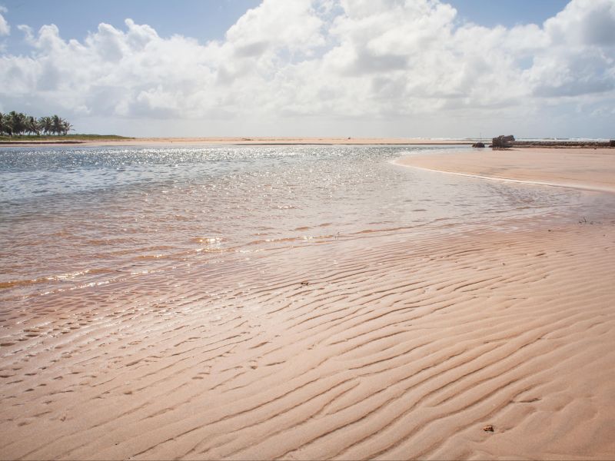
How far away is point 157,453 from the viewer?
2559 millimetres

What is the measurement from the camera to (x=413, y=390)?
311 cm

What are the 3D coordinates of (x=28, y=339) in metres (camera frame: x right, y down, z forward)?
(-3.26, 1.28, 4.34)

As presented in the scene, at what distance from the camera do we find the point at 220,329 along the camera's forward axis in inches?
172

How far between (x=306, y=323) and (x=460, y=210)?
951 centimetres

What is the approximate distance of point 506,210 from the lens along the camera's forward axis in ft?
39.6

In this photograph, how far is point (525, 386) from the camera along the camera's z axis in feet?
10.3

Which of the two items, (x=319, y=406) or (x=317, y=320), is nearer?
(x=319, y=406)

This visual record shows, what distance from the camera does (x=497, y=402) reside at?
2.95m

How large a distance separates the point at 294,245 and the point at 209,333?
4.37 m

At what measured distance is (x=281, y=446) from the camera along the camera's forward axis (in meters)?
2.60

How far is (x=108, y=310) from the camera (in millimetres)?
5113

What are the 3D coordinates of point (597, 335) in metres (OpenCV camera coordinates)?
(3.04, 1.10, 3.89)

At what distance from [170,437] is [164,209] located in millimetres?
11533

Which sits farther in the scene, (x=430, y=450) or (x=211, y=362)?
(x=211, y=362)

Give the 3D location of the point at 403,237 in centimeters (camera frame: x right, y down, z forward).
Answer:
(229, 16, 890)

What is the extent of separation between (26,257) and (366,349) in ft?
25.1

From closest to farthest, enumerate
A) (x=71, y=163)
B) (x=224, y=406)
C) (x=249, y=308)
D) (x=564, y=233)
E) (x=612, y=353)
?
(x=224, y=406) < (x=612, y=353) < (x=249, y=308) < (x=564, y=233) < (x=71, y=163)

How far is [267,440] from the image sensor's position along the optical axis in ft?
8.70

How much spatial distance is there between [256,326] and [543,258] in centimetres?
534

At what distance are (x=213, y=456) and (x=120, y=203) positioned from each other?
46.7 feet

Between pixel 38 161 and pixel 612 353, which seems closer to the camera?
pixel 612 353

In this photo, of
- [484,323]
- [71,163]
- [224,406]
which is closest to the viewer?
[224,406]
